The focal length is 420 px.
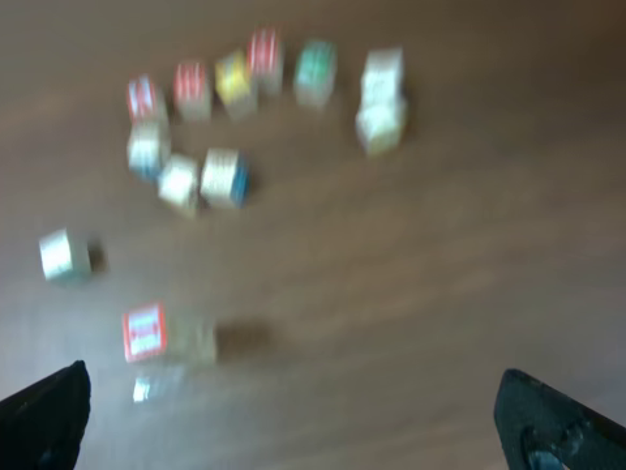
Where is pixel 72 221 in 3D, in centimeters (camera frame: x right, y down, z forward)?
(-25.0, -1.4, 42.5)

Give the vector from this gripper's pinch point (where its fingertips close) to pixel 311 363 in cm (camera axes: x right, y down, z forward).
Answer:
(0.3, 6.8, 24.3)

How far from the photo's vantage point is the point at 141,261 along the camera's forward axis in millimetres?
395

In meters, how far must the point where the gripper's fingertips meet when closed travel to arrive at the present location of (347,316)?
0.255

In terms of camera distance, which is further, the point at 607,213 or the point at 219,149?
the point at 219,149

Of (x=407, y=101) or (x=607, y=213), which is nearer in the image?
(x=607, y=213)

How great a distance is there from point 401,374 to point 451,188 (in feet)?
0.526

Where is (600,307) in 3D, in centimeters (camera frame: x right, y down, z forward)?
(21.0, 5.3, 31.8)

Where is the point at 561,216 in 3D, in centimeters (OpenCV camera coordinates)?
(19.7, -1.5, 34.5)

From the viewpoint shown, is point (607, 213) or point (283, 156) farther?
point (283, 156)

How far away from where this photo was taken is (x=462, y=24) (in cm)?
42.7

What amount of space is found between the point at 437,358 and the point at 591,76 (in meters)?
0.285

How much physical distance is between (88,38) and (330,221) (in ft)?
1.352

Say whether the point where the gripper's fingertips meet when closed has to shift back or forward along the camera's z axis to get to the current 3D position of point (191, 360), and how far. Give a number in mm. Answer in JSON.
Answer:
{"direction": "forward", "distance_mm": 228}

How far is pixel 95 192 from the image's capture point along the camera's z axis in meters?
0.432

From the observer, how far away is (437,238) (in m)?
0.356

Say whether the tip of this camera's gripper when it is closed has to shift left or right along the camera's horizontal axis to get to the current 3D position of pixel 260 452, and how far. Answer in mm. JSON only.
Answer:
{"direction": "left", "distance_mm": 36}

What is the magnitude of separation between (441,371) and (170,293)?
23.8 centimetres

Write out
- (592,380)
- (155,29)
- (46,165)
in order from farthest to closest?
1. (155,29)
2. (46,165)
3. (592,380)

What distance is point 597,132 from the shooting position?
0.364 meters

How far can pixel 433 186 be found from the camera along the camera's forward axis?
14.65 inches

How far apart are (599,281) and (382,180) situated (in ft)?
0.597

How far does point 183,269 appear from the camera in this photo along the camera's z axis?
385 millimetres

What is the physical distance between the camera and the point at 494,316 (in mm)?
328

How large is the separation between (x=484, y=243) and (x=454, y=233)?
24 millimetres

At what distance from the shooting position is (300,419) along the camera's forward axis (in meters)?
0.325

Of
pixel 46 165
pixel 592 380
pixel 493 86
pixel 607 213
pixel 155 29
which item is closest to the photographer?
pixel 592 380
